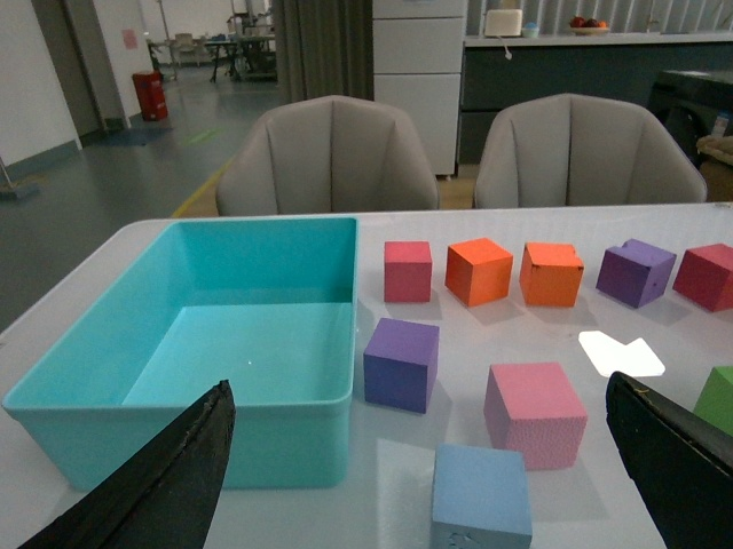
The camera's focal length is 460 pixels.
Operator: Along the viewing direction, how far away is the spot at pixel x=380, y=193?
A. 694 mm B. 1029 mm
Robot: B.
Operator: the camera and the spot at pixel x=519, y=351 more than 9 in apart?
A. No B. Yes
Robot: B.
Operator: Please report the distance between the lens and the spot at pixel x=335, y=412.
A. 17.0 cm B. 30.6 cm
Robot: B.
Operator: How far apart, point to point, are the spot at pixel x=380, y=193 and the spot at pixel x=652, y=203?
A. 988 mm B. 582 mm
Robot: B.
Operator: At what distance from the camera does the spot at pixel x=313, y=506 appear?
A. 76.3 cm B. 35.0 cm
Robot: B.
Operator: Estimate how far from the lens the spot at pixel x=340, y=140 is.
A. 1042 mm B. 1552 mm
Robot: A.
